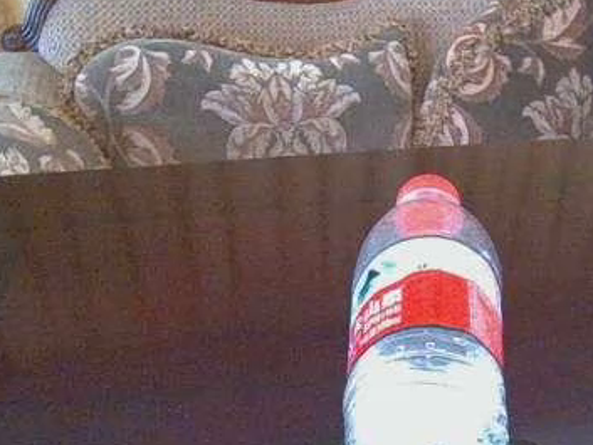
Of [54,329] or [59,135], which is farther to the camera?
[59,135]

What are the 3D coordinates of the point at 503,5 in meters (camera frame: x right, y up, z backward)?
(0.440, 0.460, -1.419)

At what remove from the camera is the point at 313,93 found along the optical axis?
140.5 centimetres

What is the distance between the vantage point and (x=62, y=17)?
150.0cm

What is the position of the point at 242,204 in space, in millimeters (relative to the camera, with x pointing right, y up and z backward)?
(-33, 11, -428)

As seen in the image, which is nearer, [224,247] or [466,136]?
[224,247]

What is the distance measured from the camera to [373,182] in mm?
447

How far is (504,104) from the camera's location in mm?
1389

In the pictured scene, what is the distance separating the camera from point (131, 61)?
4.342 feet

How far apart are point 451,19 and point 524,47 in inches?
8.94

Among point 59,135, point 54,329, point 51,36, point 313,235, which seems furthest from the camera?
point 51,36

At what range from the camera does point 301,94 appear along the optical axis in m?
1.40

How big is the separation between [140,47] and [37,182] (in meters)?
0.94

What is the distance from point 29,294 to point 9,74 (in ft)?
3.91

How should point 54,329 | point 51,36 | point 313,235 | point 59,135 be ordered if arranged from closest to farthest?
point 54,329, point 313,235, point 59,135, point 51,36

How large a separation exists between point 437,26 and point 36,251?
1334 mm

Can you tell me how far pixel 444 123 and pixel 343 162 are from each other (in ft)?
3.31

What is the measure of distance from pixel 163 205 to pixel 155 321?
4.57 inches

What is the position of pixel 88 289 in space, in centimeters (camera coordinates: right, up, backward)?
(-10.6, -3.5, -35.5)

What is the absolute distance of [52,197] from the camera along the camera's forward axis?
0.44 m

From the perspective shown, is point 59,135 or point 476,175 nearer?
point 476,175

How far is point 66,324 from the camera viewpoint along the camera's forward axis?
33.1cm

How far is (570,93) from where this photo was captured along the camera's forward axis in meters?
1.39
